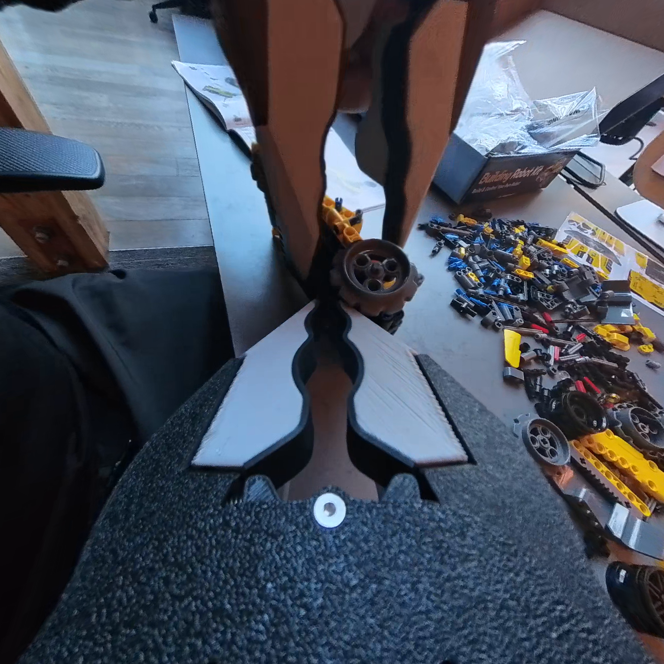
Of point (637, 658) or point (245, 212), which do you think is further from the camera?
point (245, 212)

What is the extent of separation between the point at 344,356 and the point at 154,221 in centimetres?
133.7

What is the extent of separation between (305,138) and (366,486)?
0.171 m

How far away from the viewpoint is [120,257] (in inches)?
39.51

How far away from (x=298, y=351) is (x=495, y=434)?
0.207 ft

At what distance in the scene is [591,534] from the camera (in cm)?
16.7

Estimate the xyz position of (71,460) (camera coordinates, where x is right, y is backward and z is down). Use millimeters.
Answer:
(-174, -186, 86)

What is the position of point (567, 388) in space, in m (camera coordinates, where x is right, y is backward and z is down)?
(0.187, -0.221, 0.045)

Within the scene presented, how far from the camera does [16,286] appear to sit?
261mm

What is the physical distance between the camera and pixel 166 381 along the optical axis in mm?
247

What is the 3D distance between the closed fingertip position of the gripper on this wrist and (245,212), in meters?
0.171

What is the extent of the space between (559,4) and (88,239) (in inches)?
49.67

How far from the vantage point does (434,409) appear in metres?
0.077

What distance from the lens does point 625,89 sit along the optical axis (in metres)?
0.422

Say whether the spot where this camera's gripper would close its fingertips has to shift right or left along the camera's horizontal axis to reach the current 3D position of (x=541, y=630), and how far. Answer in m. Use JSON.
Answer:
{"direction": "right", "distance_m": 0.030}

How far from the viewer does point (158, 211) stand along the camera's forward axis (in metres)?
1.167

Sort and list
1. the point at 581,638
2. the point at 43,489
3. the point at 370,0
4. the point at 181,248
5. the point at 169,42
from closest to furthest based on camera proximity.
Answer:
the point at 581,638, the point at 370,0, the point at 43,489, the point at 181,248, the point at 169,42

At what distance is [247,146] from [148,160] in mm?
1408

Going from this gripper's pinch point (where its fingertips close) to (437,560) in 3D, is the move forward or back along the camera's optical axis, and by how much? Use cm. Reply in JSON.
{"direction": "back", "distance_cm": 10.7}

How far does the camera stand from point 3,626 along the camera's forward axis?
137 mm

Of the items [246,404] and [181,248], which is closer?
[246,404]

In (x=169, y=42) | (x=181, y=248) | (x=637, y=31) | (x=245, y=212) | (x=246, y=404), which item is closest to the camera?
(x=246, y=404)

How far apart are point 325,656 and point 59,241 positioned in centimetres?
118.9

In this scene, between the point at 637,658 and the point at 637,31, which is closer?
the point at 637,658

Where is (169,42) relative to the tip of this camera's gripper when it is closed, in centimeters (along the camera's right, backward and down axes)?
(-127.0, -202.3, -224.8)

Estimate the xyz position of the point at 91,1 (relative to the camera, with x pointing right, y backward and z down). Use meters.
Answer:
(-1.999, -2.315, -2.746)

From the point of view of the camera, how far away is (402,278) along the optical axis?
0.124m
